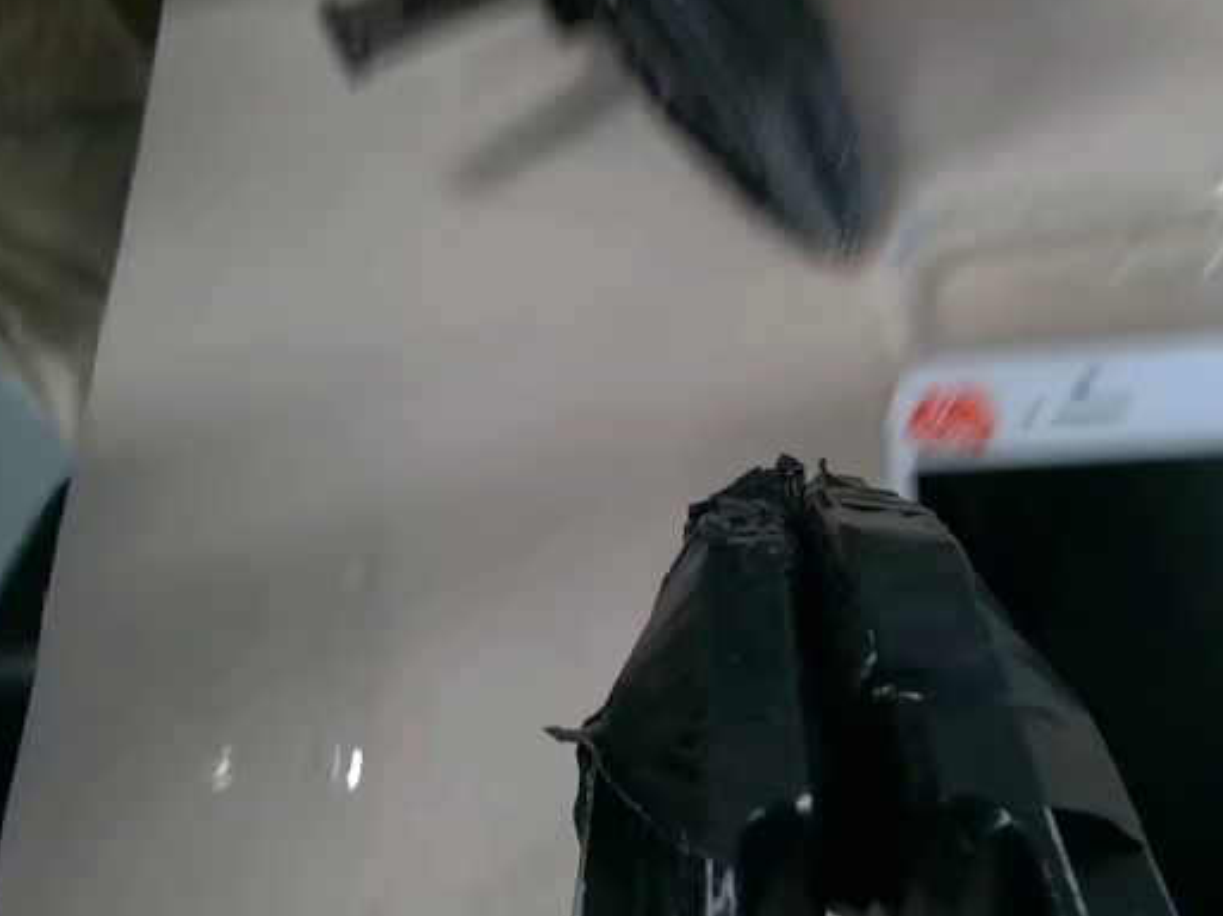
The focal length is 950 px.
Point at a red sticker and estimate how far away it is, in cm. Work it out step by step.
Position in the image: (954, 416)
Edges: (909, 418), (997, 418)
Size in pixels = 997 − 909 = 88 px
Physical size ≈ 1.4 cm
Distance = focal length × physical size ÷ size in pixels = 950 × 1.4 ÷ 88 = 15.1 cm
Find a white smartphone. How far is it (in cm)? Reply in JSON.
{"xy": [1150, 499], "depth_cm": 13.5}
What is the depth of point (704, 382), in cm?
16.5
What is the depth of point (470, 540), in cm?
16.2
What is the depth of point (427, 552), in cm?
16.3
